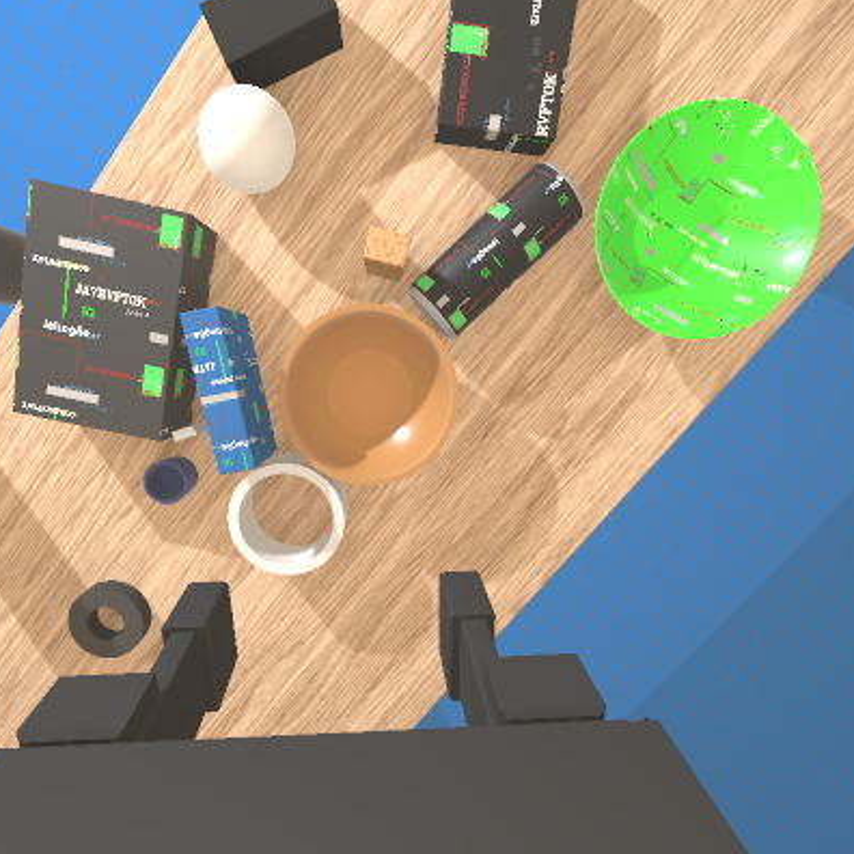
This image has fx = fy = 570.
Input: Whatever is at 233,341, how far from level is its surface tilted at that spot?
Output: 89°
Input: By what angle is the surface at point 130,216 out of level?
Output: 0°
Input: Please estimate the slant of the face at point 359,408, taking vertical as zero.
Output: 90°
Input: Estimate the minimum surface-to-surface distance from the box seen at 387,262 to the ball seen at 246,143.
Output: 7.7 centimetres
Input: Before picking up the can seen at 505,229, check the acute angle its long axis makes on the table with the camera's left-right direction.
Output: 42°
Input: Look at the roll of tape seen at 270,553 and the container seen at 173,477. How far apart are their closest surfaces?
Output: 4.0 centimetres
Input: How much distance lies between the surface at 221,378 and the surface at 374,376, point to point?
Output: 13.0 centimetres
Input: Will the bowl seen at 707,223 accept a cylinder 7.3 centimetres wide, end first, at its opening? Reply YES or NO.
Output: YES
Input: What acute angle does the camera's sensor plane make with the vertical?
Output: 82°
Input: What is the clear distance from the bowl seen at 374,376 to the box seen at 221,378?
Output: 2.0 centimetres
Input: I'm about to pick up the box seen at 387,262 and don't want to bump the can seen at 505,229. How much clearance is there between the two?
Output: 0.8 centimetres
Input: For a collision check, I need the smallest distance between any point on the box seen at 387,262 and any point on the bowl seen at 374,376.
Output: 2.5 centimetres
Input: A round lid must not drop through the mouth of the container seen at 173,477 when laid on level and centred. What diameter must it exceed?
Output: 3.1 centimetres
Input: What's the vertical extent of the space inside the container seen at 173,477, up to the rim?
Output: 2.6 centimetres
